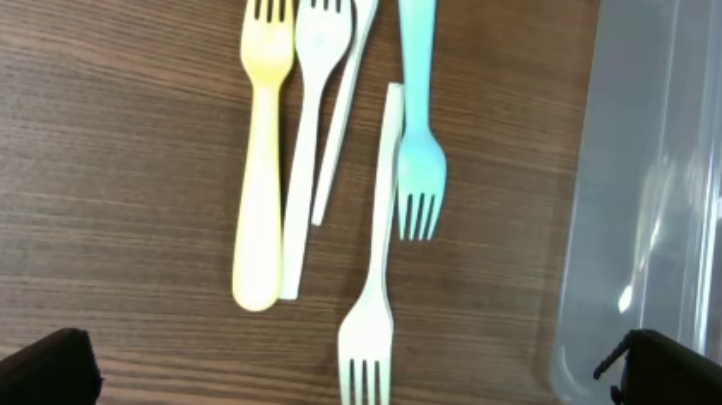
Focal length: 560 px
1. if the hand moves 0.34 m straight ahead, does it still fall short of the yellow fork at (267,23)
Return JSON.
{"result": false}
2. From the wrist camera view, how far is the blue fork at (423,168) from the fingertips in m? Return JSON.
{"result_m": 0.184}
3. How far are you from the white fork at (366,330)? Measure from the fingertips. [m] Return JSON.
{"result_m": 0.174}
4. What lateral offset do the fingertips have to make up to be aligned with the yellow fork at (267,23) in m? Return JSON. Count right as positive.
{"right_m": -0.046}
